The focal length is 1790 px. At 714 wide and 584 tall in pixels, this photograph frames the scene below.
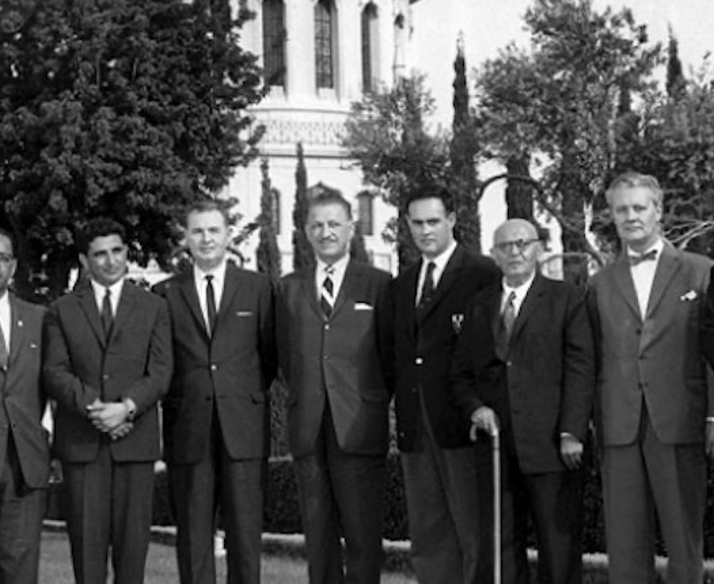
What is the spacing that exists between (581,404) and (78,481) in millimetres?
2757

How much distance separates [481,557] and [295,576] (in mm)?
6540

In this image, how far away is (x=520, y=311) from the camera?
9.60m

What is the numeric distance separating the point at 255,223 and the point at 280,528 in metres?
13.7

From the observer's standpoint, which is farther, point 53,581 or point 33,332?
point 53,581

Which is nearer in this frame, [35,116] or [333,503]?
[333,503]

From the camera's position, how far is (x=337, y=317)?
392 inches

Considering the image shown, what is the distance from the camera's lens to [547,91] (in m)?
40.0

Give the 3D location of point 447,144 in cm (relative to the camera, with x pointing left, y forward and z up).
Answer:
(-237, 4708, 387)

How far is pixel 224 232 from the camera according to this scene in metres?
9.99

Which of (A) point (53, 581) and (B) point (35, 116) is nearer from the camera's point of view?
(A) point (53, 581)

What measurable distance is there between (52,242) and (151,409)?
23047 mm

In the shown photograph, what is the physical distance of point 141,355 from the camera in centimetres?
978

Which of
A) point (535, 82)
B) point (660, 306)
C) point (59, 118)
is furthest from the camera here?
point (535, 82)

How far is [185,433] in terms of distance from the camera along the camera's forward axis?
387 inches

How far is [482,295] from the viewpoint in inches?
382

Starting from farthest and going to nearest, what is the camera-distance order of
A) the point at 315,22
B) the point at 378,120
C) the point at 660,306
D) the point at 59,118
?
the point at 315,22
the point at 378,120
the point at 59,118
the point at 660,306

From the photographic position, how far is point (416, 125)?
161 feet

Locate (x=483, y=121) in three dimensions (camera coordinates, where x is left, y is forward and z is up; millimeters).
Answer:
(-2986, 42116, 4006)

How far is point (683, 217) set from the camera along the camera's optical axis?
37.3 m

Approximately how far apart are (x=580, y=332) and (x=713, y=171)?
100 ft

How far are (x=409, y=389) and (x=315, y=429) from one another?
57 cm

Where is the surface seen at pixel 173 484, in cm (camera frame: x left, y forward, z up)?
(102, 1001, -107)
